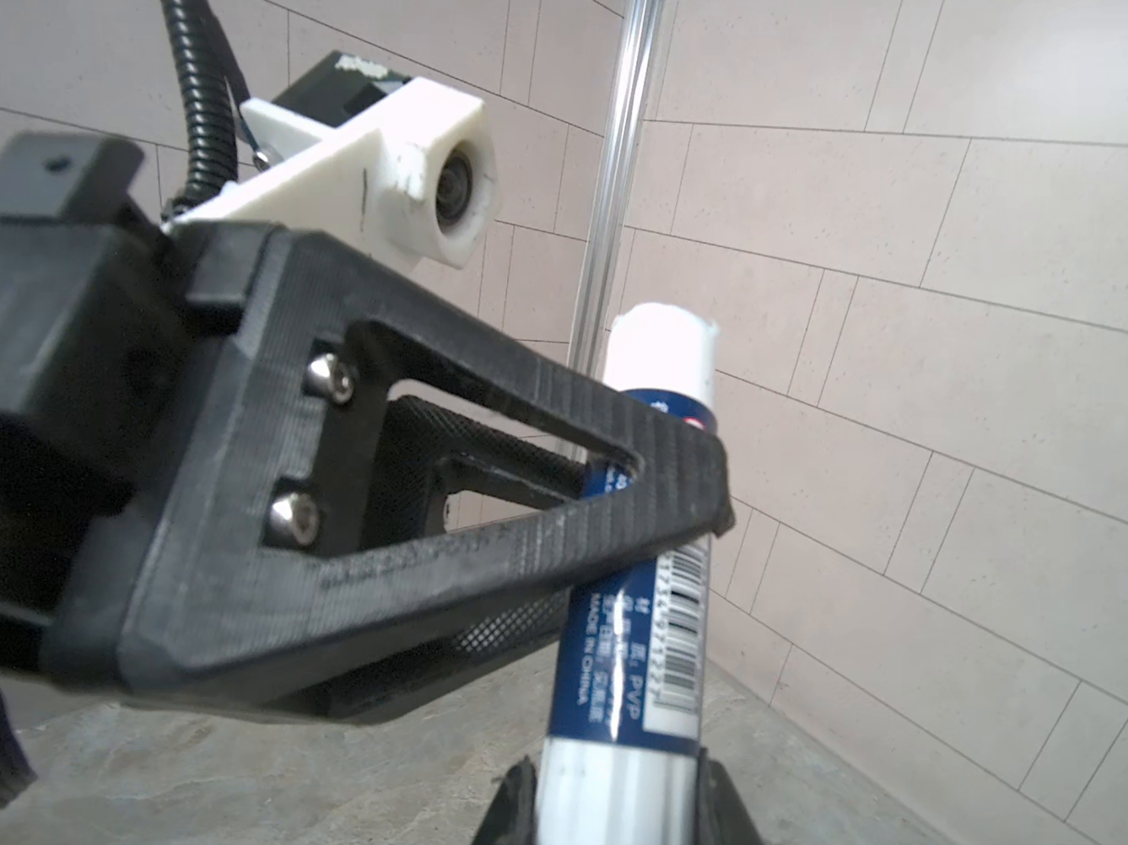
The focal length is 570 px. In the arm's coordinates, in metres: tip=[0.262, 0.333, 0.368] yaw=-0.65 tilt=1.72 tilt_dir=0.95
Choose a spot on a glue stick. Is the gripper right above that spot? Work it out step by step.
Glue stick: pixel (625, 704)
Spot straight below the gripper: (609, 798)
Offset right in the picture ≈ -0.001 m
Offset up in the picture ≈ -0.003 m
Picture right, in the arm's axes = (cos(yaw), sin(yaw)) = (cos(-0.65), sin(-0.65)) = (0.796, -0.605)
Picture up, in the arm's axes = (-sin(yaw), cos(yaw)) = (0.605, 0.796)
Move = offset right · picture right + offset up · picture up = -0.001 · (0.796, -0.605) + (-0.003) · (0.605, 0.796) = (-0.003, -0.002) m
New position = tip + move = (0.262, 0.333) + (-0.003, -0.002) = (0.259, 0.331) m
Distance to move = √((-0.003)² + (-0.002)²) = 0.004 m
Lined up (within 0.02 m)? 0.004 < 0.02, so yes
